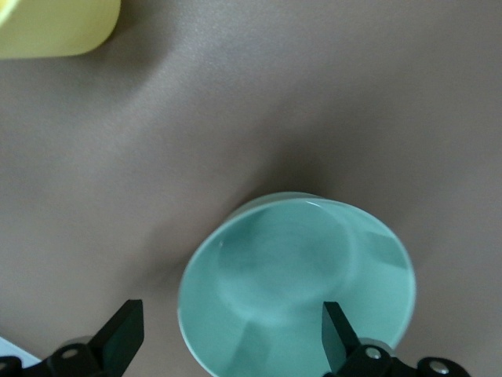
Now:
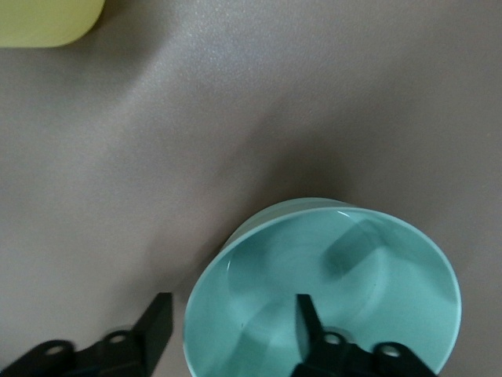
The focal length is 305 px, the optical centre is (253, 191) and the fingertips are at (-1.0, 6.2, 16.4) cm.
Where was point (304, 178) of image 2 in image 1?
[289, 173]
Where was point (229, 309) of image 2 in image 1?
[219, 290]
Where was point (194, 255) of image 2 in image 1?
[189, 240]
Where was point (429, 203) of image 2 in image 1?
[399, 199]
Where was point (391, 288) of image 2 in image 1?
[361, 274]
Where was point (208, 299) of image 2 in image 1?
[199, 280]
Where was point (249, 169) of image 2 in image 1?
[240, 164]
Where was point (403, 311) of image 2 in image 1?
[370, 294]
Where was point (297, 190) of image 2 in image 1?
[282, 184]
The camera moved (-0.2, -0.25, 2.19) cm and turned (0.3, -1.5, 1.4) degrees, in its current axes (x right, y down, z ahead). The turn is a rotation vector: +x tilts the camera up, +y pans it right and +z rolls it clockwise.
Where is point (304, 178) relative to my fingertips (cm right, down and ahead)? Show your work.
Match in image 1: (289, 173)
Lens distortion: small
With the camera's turn undone = (289, 173) rotated by (-0.3, 1.5, -1.4) degrees = (297, 174)
Disparity in x = 297 − 304 = -7 px, too small to triangulate
Depth ≈ 15.3 cm
Right of the camera = (x − centre x) × depth / focal length = (304 − 253) × 15.3 / 305 = 2.6 cm
Down from the camera = (y − centre y) × depth / focal length = (178 − 191) × 15.3 / 305 = -0.7 cm
Offset = (right, down, depth) − fingertips = (2.6, -0.7, 15.3) − (-1.0, 6.2, 16.4) = (3.6, -6.9, -1.1) cm
Is that point where the fingertips would close? no
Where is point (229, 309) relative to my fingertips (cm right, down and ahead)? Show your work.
Match in image 1: (219, 290)
Lens distortion: small
With the camera's turn undone = (219, 290) rotated by (-0.3, 1.5, -1.4) degrees = (229, 292)
Disparity in y = 292 − 309 = -17 px
Pixels from centre = 292 − 191 = 101 px
Depth = (focal length × move down − pixels from centre × move ahead) / disparity = (305 × (-0.25) − 101 × 2.19) / (-17) = (-76.25 − 221.19) / (-17) = -297.44 / (-17) = 17.5 cm
Right of the camera = (x − centre x) × depth / focal length = (229 − 253) × 17.5 / 305 = -1.4 cm
Down from the camera = (y − centre y) × depth / focal length = (309 − 191) × 17.5 / 305 = 6.8 cm
Offset = (right, down, depth) − fingertips = (-1.4, 6.8, 17.5) − (-1.0, 6.2, 16.4) = (-0.4, 0.6, 1.1) cm
Is that point where the fingertips would close? maybe
